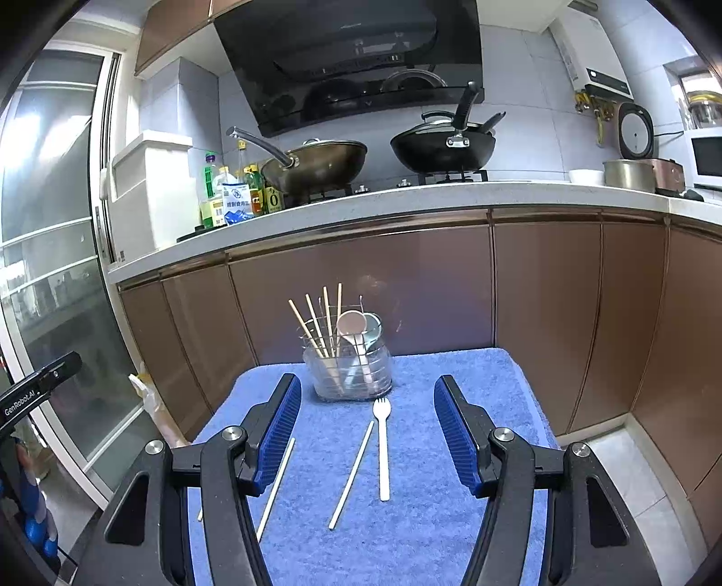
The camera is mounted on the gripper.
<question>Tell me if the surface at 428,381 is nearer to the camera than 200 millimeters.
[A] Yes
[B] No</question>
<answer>[B]</answer>
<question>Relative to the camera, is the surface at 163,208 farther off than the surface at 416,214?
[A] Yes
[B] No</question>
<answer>[A]</answer>
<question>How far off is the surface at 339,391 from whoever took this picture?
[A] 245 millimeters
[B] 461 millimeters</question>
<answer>[B]</answer>
